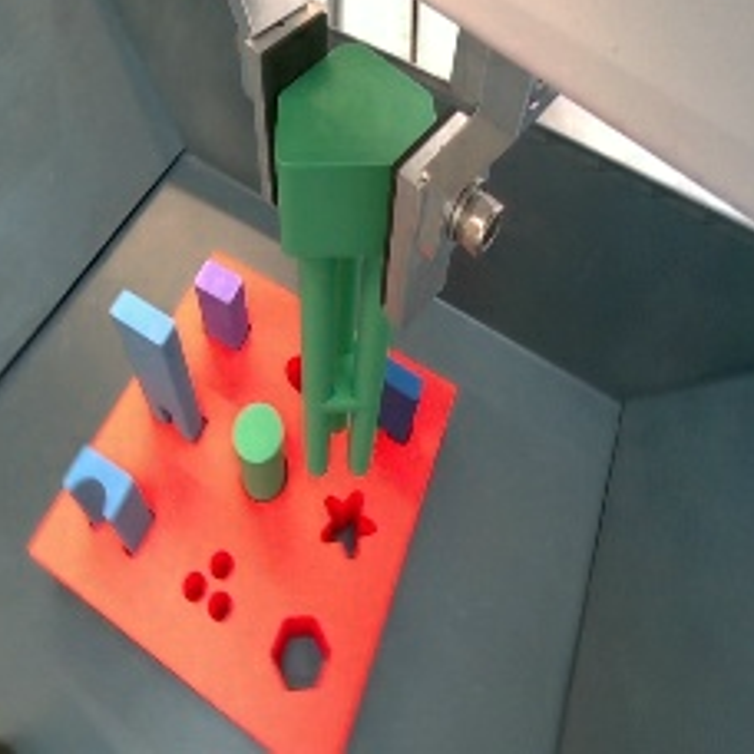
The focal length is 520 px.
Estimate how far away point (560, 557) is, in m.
0.405
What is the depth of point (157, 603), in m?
0.336
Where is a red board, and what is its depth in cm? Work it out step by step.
Pixel: (266, 577)
Endpoints: (106, 422), (396, 587)
Apparent span = √((396 − 106)² + (587 − 422)²) = 334 px
Physical span ≈ 23.1 cm
Depth = focal length × physical span / apparent span = 520 × 23.1 / 334 = 36.0 cm
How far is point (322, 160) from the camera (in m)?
0.126
